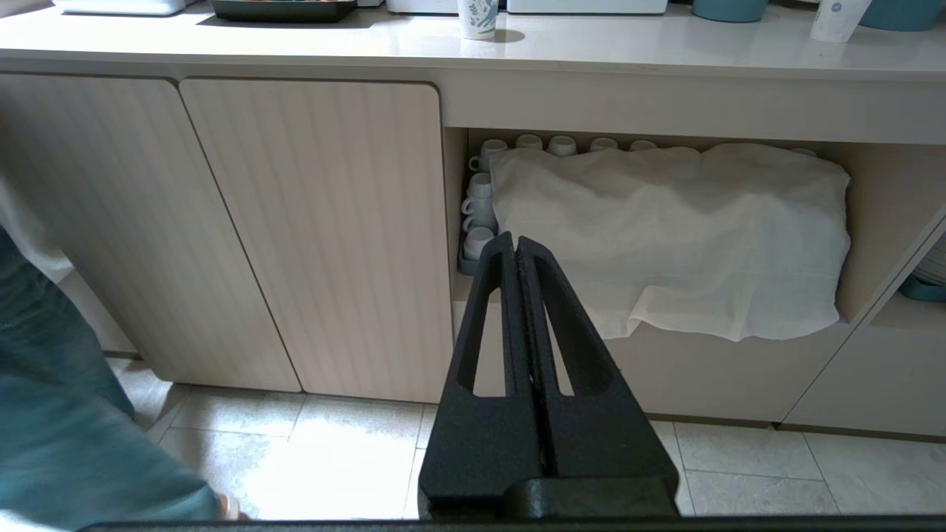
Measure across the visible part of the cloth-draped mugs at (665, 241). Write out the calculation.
Real span ≈ 38.0 cm
Endpoints: (664, 329), (668, 148)
Span in pixels = √((668 - 664)² + (329 - 148)²) = 181 px
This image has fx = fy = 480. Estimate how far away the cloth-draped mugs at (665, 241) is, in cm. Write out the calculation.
Distance from the camera = focal length × real span / span in pixels = 480 × 38.0 / 181 = 100.8 cm
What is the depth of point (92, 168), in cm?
85.3
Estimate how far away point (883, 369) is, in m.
1.030
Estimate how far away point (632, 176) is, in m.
0.957
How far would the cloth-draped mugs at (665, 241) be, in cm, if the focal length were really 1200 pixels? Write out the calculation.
Distance from the camera = focal length × real span / span in pixels = 1200 × 38.0 / 181 = 251.9 cm
